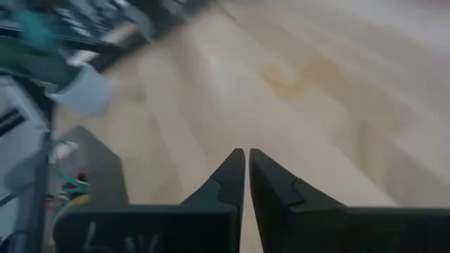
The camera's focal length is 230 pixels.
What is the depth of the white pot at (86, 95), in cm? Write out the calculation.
True size ≈ 9.2 cm
Edges: (68, 107), (104, 78)
Size in pixels = √((104 − 68)² + (107 − 78)²) = 46 px
Depth = focal length × true size / size in pixels = 230 × 9.2 / 46 = 46.0 cm
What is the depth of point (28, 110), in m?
0.504
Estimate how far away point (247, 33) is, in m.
0.459
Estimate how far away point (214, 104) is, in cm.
37.5
